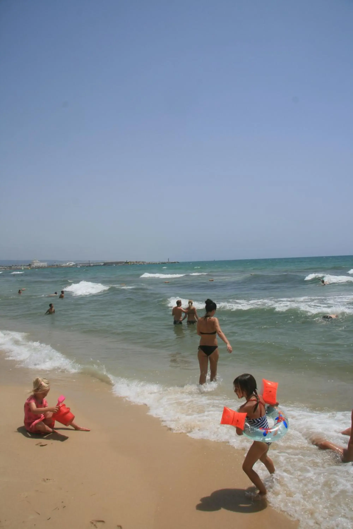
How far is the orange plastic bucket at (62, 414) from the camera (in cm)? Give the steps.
Edges: (57, 410), (72, 421)
True size ≈ 24.7 cm
Size in the image = √((72 − 57)² + (421 − 410)²) = 19 px
Focal length ≈ 350 px
Distance = focal length × true size / size in the image = 350 × 24.7 / 19 = 455.0 cm
